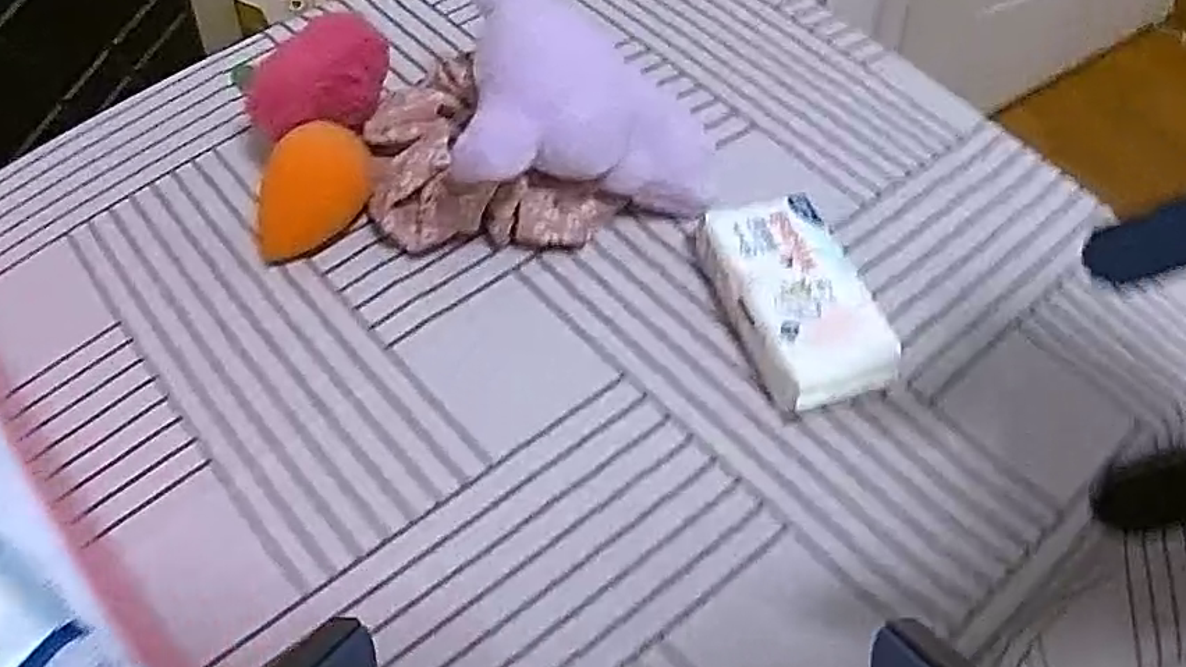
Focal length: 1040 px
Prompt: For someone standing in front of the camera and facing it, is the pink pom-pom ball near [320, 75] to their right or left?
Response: right

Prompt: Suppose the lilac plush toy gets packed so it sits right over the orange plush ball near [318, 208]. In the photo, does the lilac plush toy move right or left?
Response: left

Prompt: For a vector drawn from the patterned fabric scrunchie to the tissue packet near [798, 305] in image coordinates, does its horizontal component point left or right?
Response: right

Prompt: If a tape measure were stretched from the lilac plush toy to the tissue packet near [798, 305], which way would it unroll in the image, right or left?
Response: right

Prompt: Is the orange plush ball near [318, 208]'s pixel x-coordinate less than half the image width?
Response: yes

